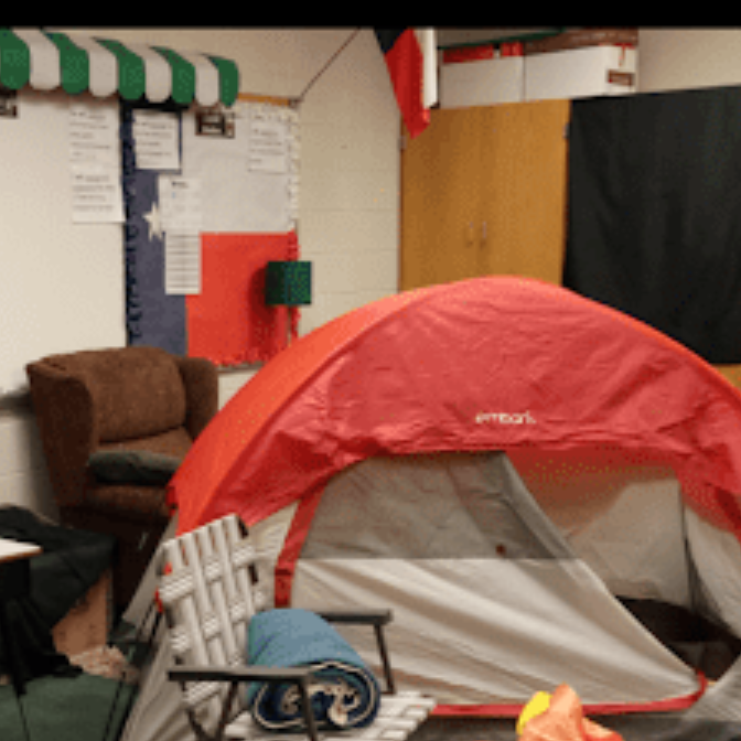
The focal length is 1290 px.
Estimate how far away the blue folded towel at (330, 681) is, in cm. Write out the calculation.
Edge pixels: (248, 691), (382, 691)
True size ≈ 30.9 cm
Size in the image = 382 - 248 = 134 px
Distance from the camera = focal length × true size / size in the image = 1290 × 30.9 / 134 = 297.5 cm
